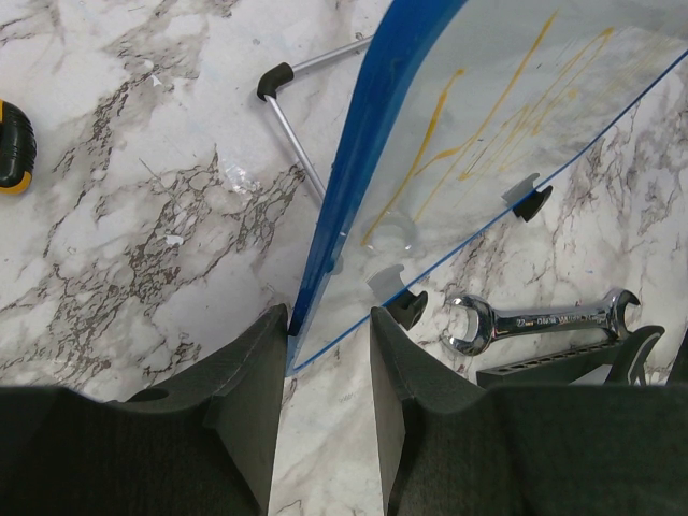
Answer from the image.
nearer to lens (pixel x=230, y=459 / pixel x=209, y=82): pixel x=230, y=459
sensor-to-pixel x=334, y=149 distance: 267 mm
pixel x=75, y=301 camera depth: 197 mm
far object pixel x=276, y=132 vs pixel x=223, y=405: pixel x=276, y=132
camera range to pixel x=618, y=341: 361 mm
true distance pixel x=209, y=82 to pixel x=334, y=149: 82 mm
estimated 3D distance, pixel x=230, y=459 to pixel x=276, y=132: 209 mm
